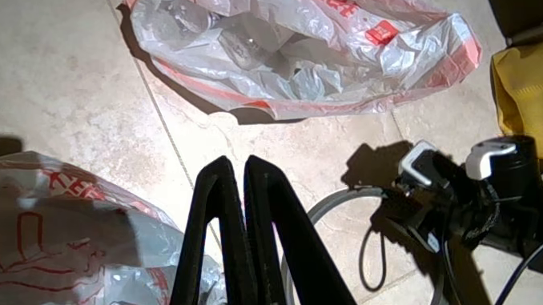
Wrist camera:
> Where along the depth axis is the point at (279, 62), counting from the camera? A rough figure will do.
Its depth is about 0.61 m.
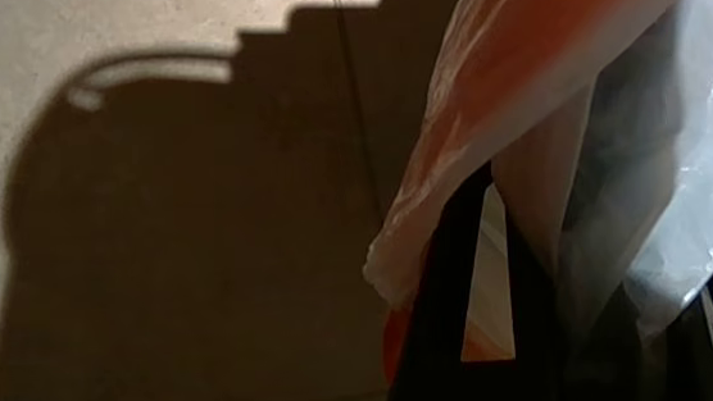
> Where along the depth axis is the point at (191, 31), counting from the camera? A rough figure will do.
Its depth is about 0.39 m.
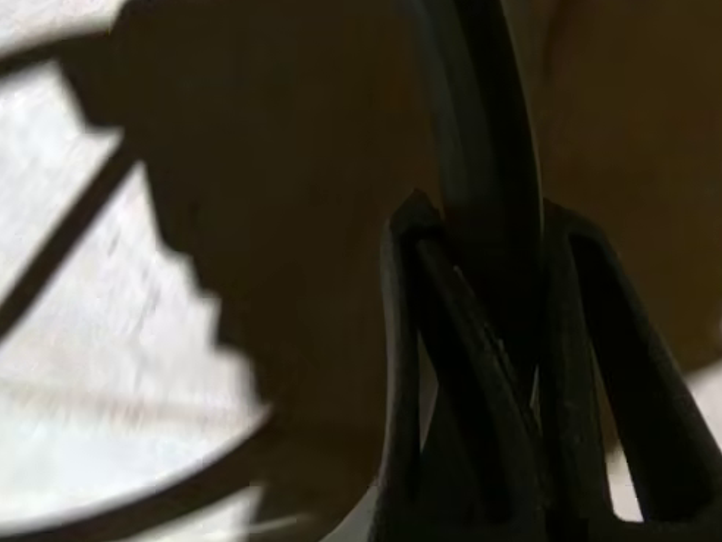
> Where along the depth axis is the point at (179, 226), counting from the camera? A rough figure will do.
Its depth is about 0.20 m.
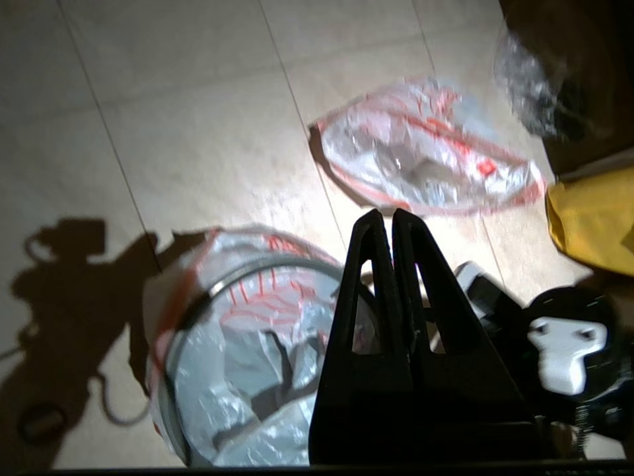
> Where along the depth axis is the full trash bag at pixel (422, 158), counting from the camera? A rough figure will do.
Its depth is about 0.69 m.
